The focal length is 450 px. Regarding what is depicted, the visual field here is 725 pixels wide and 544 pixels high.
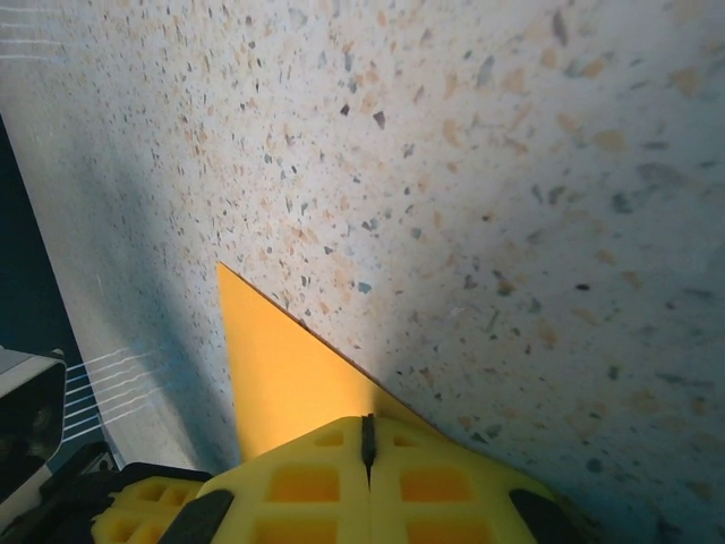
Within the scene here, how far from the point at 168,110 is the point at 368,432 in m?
0.11

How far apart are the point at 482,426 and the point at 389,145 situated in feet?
0.16

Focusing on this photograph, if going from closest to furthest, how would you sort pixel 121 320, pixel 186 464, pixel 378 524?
1. pixel 378 524
2. pixel 186 464
3. pixel 121 320

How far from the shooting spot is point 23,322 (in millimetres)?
600

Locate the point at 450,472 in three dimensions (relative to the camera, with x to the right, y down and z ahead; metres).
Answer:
(0.014, 0.031, 0.070)

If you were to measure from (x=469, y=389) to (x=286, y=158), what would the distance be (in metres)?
0.06

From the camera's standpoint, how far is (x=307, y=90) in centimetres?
8.1

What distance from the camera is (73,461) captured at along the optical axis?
0.20m

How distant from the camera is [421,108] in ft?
0.21

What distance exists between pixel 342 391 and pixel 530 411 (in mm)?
49

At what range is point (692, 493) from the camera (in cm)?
5.0

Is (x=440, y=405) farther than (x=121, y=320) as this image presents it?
No

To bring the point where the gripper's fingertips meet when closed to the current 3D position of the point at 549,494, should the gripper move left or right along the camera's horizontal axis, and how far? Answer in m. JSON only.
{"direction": "right", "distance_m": 0.024}

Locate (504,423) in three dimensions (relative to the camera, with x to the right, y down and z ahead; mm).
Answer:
(22, 23, 68)

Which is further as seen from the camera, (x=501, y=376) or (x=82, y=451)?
(x=82, y=451)

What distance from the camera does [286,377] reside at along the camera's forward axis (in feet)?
0.41

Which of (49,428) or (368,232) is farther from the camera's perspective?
(49,428)

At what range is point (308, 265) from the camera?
0.323 ft

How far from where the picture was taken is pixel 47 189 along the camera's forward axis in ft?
1.33

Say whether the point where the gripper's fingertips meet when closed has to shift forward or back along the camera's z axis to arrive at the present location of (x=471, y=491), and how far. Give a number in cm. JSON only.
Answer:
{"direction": "back", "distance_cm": 2.8}

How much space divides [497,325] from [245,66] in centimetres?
7.6

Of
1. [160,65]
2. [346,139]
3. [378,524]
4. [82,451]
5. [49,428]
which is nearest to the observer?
[378,524]

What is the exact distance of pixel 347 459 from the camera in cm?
7.2

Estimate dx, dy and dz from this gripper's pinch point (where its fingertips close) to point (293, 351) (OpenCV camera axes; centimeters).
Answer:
(-2.0, -1.5, 2.2)

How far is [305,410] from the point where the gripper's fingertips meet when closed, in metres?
0.03

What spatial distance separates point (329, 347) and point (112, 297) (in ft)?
0.84

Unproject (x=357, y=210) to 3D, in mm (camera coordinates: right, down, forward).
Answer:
(-1, -12, 80)
